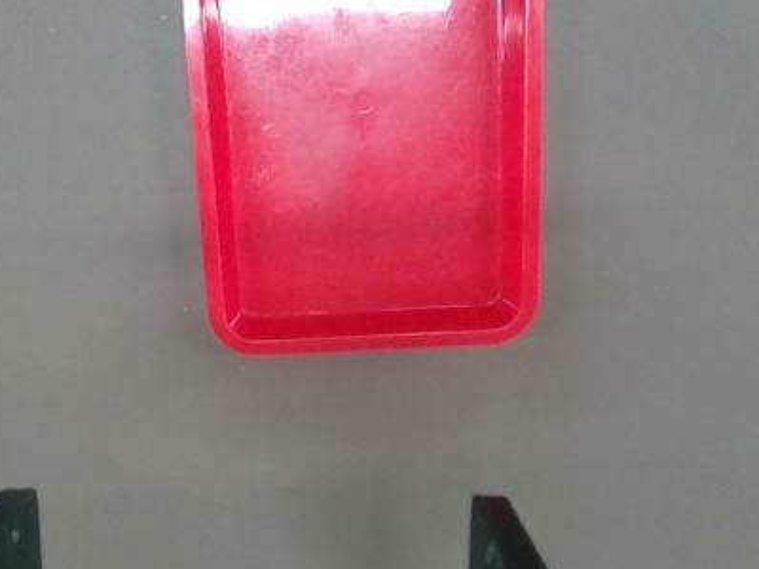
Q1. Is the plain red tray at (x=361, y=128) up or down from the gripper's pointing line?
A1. up

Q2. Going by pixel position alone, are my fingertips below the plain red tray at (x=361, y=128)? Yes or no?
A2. yes

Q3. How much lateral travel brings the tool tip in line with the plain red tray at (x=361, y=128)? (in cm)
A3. right by 5.5 cm

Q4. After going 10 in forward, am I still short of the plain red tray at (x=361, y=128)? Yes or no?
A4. yes

